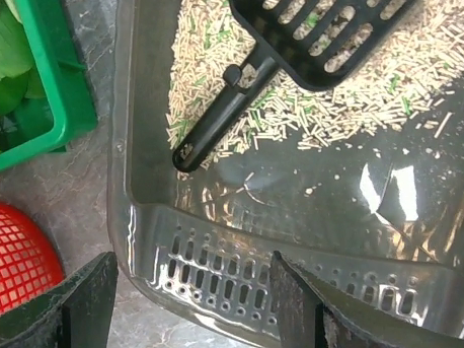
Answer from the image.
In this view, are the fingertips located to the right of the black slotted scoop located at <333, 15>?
No.
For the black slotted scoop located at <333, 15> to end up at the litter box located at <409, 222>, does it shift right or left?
Right.
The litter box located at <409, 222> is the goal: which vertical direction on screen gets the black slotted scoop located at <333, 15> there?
Down.
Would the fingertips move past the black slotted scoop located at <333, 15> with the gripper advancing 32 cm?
Yes.
